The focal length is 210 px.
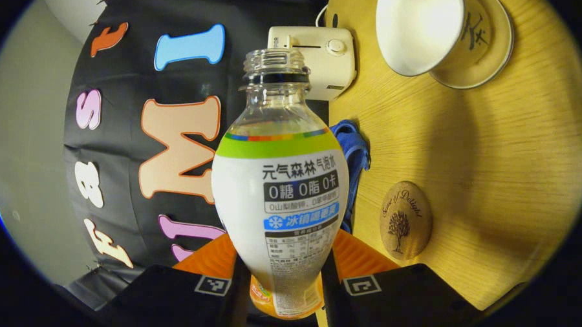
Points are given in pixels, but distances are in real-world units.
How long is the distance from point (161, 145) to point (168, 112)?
0.437 ft

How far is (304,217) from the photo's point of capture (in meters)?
0.077

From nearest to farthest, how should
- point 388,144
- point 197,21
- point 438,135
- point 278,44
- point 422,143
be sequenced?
point 438,135
point 422,143
point 388,144
point 278,44
point 197,21

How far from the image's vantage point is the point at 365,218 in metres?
0.342

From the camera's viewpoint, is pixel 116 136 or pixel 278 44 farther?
pixel 116 136

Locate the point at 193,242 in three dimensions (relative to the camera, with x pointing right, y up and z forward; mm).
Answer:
(-385, -370, 718)

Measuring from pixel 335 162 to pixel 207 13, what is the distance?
0.836 meters

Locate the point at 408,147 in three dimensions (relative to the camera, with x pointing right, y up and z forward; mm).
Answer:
(142, 18, 222)

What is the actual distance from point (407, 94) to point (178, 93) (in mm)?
690

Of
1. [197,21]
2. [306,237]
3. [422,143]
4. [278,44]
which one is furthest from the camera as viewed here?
[197,21]

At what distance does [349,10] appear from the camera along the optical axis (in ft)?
1.146

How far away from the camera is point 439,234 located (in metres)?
0.151

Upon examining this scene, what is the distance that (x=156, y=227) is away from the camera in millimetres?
684

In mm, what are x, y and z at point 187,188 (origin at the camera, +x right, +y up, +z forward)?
(-358, -107, 654)

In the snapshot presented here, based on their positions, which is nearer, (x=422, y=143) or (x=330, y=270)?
(x=330, y=270)

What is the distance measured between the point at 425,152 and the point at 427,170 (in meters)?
0.022

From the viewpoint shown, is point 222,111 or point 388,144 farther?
point 222,111

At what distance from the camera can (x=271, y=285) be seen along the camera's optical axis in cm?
10.5

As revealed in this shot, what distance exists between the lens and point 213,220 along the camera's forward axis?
69.5 centimetres

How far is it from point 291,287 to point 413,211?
0.161 meters

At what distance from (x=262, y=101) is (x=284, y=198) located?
49mm

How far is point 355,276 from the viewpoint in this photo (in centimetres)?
8.8

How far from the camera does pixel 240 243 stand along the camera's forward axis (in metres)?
0.088
